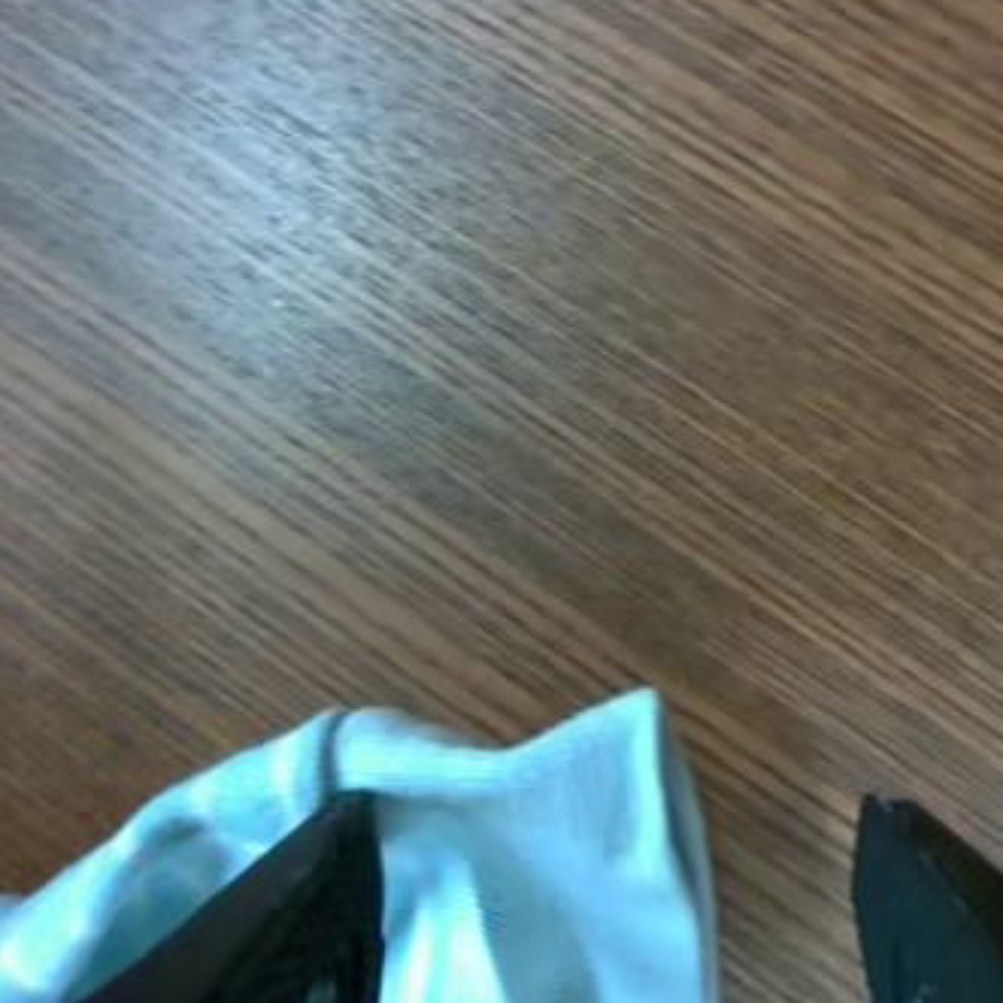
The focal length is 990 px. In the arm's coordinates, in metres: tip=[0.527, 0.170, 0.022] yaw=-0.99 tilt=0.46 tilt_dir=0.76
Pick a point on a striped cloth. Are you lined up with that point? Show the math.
Striped cloth: pixel (546, 880)
Spot straight below the gripper: (660, 770)
Error right in the picture ≈ -0.014 m
Error up in the picture ≈ -0.015 m
Picture right, in the arm's axes = (cos(yaw), sin(yaw)) = (cos(-0.99), sin(-0.99)) = (0.549, -0.836)
Picture up, in the arm's axes = (-sin(yaw), cos(yaw)) = (0.836, 0.549)
Move = error right * picture right + error up * picture up = -0.014 * (0.549, -0.836) + (-0.015) * (0.836, 0.549) = (-0.020, 0.003) m
New position = tip + move = (0.527, 0.170) + (-0.020, 0.003) = (0.507, 0.173) m
Distance to move = sqrt((-0.020)^2 + 0.003^2) = 0.02022 m
Lined up (within 0.02 m)? 0.02022 >= 0.02, so no
